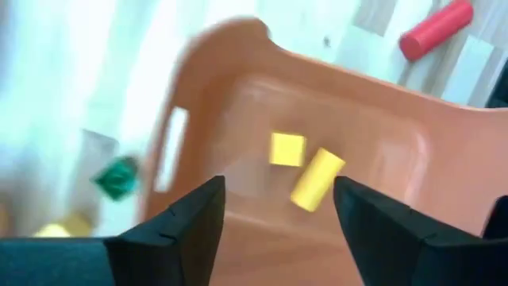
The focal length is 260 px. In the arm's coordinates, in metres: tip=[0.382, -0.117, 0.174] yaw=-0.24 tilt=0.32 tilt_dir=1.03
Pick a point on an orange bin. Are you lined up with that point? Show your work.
Orange bin: pixel (421, 145)
Where the gripper would land: (252, 157)
Gap right in the image ~ 0.187 m
Gap up in the image ~ 0.011 m
Image right, in the arm's axes = (cos(yaw), sin(yaw)) = (cos(-0.24), sin(-0.24)) = (0.971, -0.238)
Image up, in the arm's axes = (-sin(yaw), cos(yaw)) = (0.238, 0.971)
Move = gap right * image right + gap up * image up = 0.187 * (0.971, -0.238) + 0.011 * (0.238, 0.971) = (0.184, -0.034) m
Goal = tip + move = (0.382, -0.117) + (0.184, -0.034) = (0.566, -0.151) m
Distance to move = sqrt(0.184**2 + (-0.034)**2) = 0.187 m
Lined up (within 0.02 m)? 0.187 >= 0.02, so no
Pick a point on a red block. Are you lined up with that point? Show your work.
Red block: pixel (443, 24)
Where the gripper would land: (252, 157)
Gap right in the image ~ 0.180 m
Gap up in the image ~ 0.127 m
Image right, in the arm's axes = (cos(yaw), sin(yaw)) = (cos(-0.24), sin(-0.24)) = (0.971, -0.238)
Image up, in the arm's axes = (-sin(yaw), cos(yaw)) = (0.238, 0.971)
Move = gap right * image right + gap up * image up = 0.180 * (0.971, -0.238) + 0.127 * (0.238, 0.971) = (0.205, 0.080) m
Goal = tip + move = (0.382, -0.117) + (0.205, 0.080) = (0.587, -0.037) m
Distance to move = sqrt(0.205**2 + 0.080**2) = 0.220 m
Lined up (within 0.02 m)? 0.220 >= 0.02, so no
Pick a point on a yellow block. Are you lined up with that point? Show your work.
Yellow block: pixel (314, 183)
Where the gripper would land: (252, 157)
Gap right in the image ~ 0.059 m
Gap up in the image ~ -0.024 m
Image right, in the arm's axes = (cos(yaw), sin(yaw)) = (cos(-0.24), sin(-0.24)) = (0.971, -0.238)
Image up, in the arm's axes = (-sin(yaw), cos(yaw)) = (0.238, 0.971)
Move = gap right * image right + gap up * image up = 0.059 * (0.971, -0.238) + (-0.024) * (0.238, 0.971) = (0.052, -0.037) m
Goal = tip + move = (0.382, -0.117) + (0.052, -0.037) = (0.434, -0.154) m
Distance to move = sqrt(0.052**2 + (-0.037)**2) = 0.064 m
Lined up (within 0.02 m)? 0.064 >= 0.02, so no
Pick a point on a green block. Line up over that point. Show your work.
Green block: pixel (115, 179)
Where the gripper would land: (252, 157)
Gap right in the image ~ -0.131 m
Gap up in the image ~ -0.019 m
Image right, in the arm's axes = (cos(yaw), sin(yaw)) = (cos(-0.24), sin(-0.24)) = (0.971, -0.238)
Image up, in the arm's axes = (-sin(yaw), cos(yaw)) = (0.238, 0.971)
Move = gap right * image right + gap up * image up = -0.131 * (0.971, -0.238) + (-0.019) * (0.238, 0.971) = (-0.132, 0.013) m
Goal = tip + move = (0.382, -0.117) + (-0.132, 0.013) = (0.250, -0.104) m
Distance to move = sqrt((-0.132)**2 + 0.013**2) = 0.133 m
Lined up before the move (within 0.02 m)? 0.133 >= 0.02, so no
